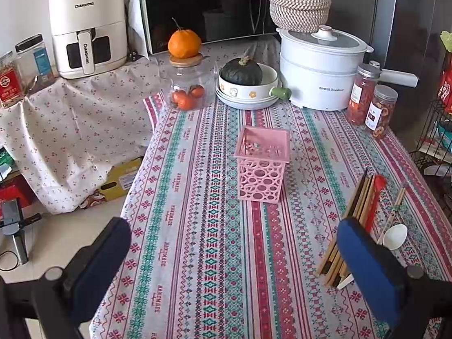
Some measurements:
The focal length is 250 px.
Return the name of the smaller real object: the squash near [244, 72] or the white pot near [320, 63]. The squash
In relation to the white pot near [320, 63], is the squash right or left in the image? Left
With respect to the picture, does the pink perforated utensil basket near [254, 177] head down or up to reach the white pot near [320, 63]? Up
Suppose the squash doesn't move. Would the pink perforated utensil basket near [254, 177] have to travel farther from the camera or closer to the camera to reach it? Farther
So the gripper opens to 11cm. Is the pink perforated utensil basket near [254, 177] too wide for it? No
If someone slid the squash over to the pink perforated utensil basket near [254, 177], would it travel up or down in the frame? Down
